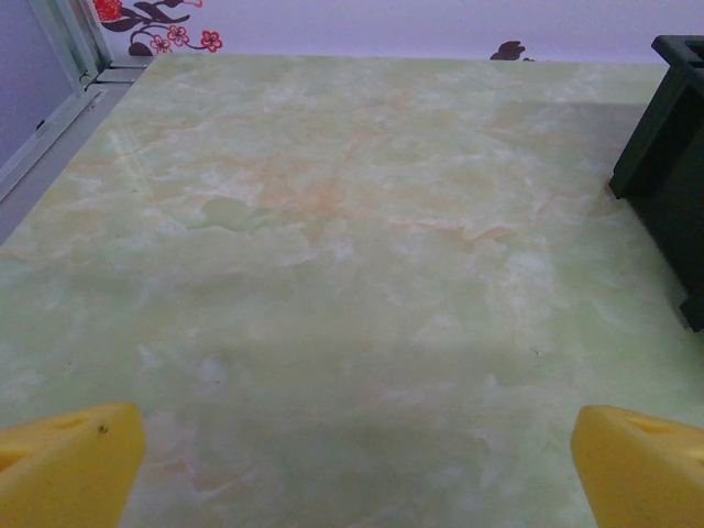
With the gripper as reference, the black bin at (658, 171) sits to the right.
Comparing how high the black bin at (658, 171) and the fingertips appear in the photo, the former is higher.
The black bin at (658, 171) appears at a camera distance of 23cm.
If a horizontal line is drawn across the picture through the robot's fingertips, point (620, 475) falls below it.
